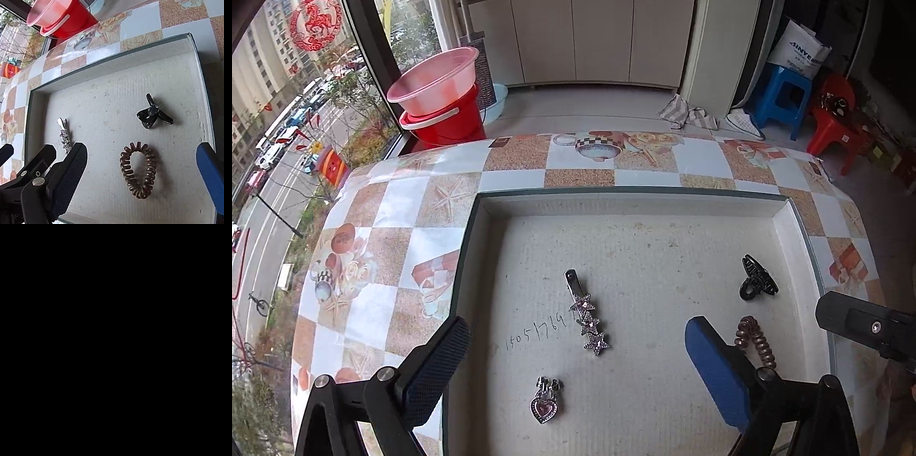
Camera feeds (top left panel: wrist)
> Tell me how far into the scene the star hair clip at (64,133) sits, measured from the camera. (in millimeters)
260mm
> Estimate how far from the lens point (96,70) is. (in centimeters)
24cm
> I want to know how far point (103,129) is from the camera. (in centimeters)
23cm
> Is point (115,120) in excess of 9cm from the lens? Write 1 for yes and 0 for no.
1
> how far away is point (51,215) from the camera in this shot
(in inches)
3in
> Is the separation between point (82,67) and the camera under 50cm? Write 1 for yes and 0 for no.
1
